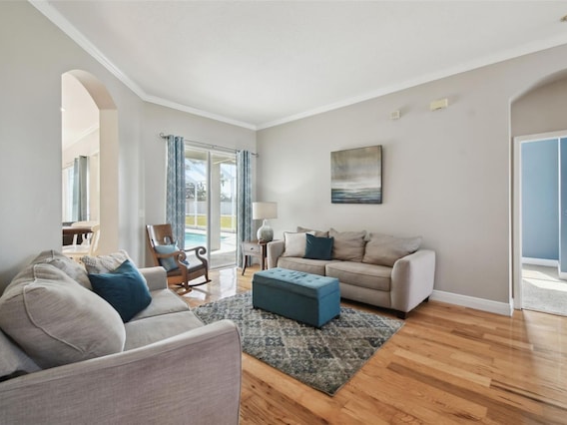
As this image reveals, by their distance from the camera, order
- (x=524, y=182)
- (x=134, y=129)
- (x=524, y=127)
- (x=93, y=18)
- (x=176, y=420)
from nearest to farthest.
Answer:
(x=176, y=420)
(x=93, y=18)
(x=524, y=127)
(x=134, y=129)
(x=524, y=182)

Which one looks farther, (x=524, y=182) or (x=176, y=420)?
(x=524, y=182)

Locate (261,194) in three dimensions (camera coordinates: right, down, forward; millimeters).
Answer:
(-481, -392, 5832)

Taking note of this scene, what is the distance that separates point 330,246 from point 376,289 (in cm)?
97

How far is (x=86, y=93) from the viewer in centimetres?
400

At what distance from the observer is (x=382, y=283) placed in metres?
3.09

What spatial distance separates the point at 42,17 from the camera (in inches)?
85.7

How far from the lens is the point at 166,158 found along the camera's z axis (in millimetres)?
4458

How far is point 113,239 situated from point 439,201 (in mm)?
4141

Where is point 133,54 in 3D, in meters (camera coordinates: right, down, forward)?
(-1.65, -1.73, 2.99)

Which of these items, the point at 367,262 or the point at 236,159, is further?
the point at 236,159

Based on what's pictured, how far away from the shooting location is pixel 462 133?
334cm

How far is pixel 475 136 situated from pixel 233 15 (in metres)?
2.95

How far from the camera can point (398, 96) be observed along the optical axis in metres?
3.85

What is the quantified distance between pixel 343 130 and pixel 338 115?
28 cm

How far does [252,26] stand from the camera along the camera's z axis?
2539 mm

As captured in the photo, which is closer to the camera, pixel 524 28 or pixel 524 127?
pixel 524 28

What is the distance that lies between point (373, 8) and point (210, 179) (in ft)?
12.2

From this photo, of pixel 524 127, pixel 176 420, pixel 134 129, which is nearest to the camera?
pixel 176 420

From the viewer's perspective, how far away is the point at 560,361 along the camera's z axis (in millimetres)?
2175

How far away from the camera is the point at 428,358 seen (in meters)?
2.23

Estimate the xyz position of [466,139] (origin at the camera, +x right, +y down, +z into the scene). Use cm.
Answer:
(220, -88, 332)

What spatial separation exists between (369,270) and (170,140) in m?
3.60
